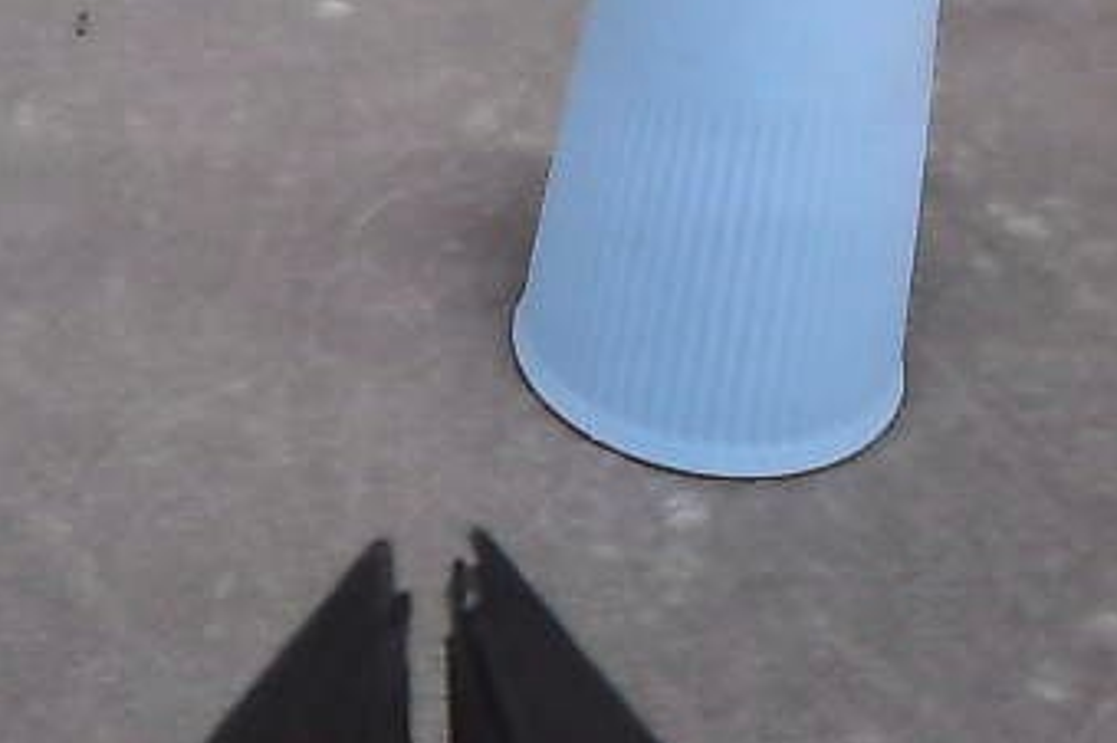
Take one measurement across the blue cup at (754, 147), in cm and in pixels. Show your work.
True size ~ 6.8 cm
Edges: (562, 129), (922, 164)
Size in the image = sqrt((922 - 562)**2 + (164 - 129)**2) = 362 px
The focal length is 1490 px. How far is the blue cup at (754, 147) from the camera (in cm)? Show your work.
Distance from the camera = focal length * true size / size in the image = 1490 * 6.8 / 362 = 28.0 cm
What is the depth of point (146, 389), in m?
0.315
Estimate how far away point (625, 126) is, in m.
0.277
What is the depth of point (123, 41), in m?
0.451
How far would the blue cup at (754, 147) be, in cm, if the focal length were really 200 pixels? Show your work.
Distance from the camera = focal length * true size / size in the image = 200 * 6.8 / 362 = 3.8 cm
